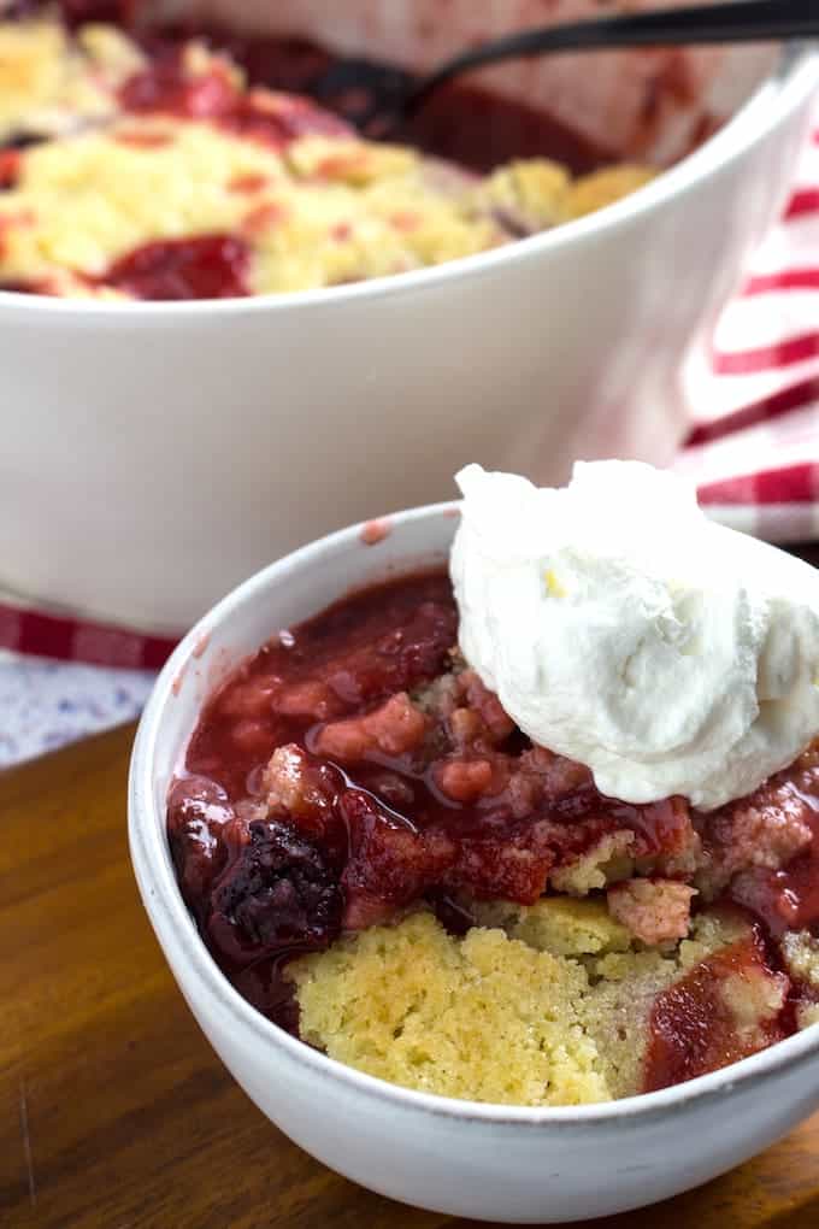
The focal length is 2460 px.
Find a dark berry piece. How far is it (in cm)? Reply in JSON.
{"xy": [275, 897], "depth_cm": 37.6}
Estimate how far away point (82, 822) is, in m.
0.460
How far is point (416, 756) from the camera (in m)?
0.402
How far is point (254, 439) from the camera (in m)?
0.468
